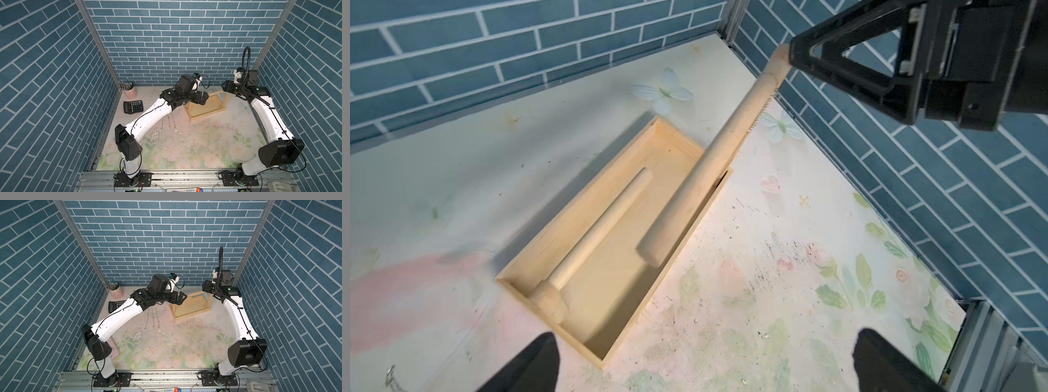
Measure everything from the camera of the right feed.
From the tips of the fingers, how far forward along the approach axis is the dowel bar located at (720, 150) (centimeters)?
13.5

